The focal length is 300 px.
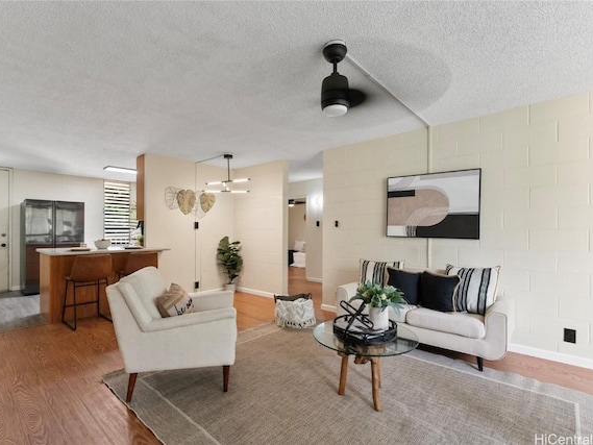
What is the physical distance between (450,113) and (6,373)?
16.2 feet

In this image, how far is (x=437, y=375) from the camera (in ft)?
8.56

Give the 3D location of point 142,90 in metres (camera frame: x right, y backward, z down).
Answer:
(-1.38, -2.64, -1.18)

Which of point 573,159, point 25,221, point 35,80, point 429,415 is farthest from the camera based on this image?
point 25,221

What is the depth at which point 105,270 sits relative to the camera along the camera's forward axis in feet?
13.0

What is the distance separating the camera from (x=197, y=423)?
6.36 feet

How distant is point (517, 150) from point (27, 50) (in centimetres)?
431

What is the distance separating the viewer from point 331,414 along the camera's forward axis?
206 centimetres

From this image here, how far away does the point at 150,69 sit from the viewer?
2.31 metres

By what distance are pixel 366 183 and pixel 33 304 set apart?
5.68 meters

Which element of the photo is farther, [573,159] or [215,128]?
[215,128]

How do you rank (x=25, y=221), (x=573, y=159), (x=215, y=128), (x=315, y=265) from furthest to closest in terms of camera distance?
(x=315, y=265)
(x=25, y=221)
(x=215, y=128)
(x=573, y=159)

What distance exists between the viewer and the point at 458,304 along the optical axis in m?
2.98

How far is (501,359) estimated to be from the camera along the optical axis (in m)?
2.76

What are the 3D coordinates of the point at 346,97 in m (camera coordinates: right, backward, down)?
(0.34, -2.10, -0.86)

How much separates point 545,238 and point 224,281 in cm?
501

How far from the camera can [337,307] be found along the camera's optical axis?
351 cm

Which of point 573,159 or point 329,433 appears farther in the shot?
point 573,159

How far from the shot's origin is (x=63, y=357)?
9.51 ft

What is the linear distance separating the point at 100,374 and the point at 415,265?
3.51 meters

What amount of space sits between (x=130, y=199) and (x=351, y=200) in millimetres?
5843

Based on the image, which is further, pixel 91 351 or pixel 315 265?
pixel 315 265

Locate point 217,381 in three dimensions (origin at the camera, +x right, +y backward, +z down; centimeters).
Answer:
(-65, -245, 130)
